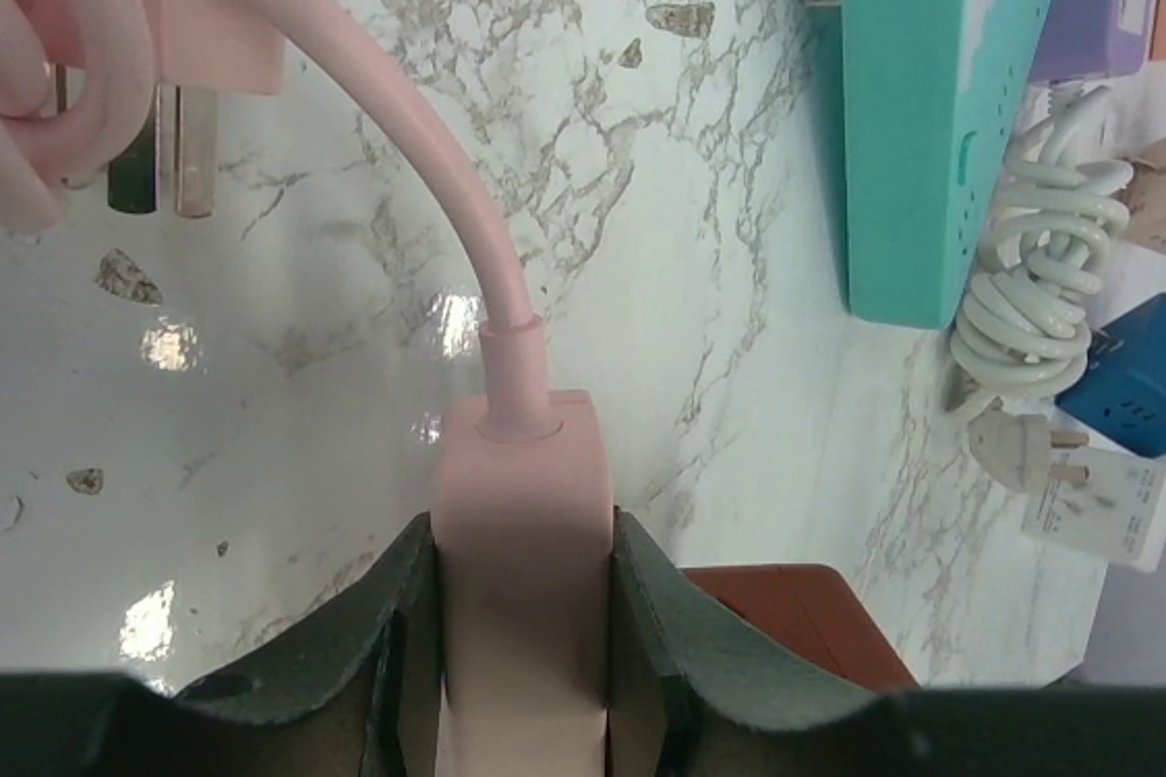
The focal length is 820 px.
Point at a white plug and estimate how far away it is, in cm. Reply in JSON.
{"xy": [1013, 448], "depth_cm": 33.9}
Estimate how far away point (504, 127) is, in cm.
17.3
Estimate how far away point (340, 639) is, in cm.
8.9
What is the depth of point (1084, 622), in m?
0.64
